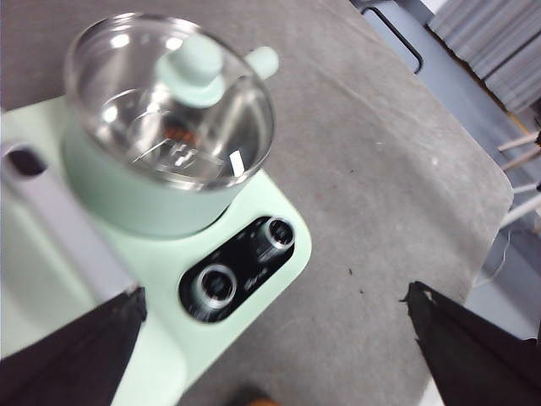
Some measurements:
The true width of the lid is 15 cm.
The lid appears at a camera distance of 30 cm.
